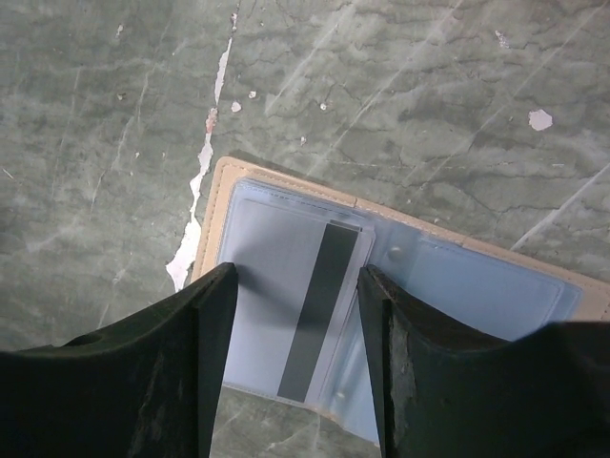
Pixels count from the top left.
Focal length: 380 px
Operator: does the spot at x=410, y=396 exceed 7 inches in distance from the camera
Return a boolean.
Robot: False
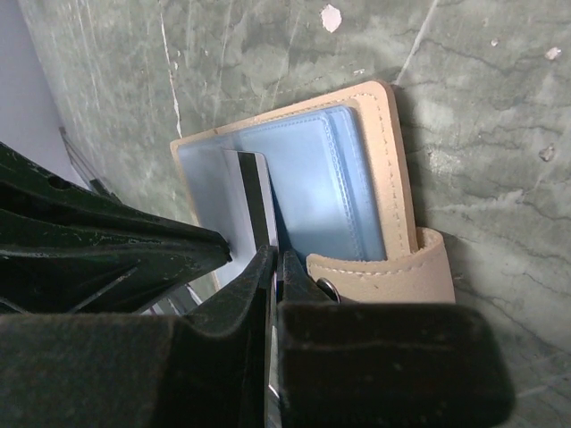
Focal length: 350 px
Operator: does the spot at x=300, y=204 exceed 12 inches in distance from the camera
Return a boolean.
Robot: False
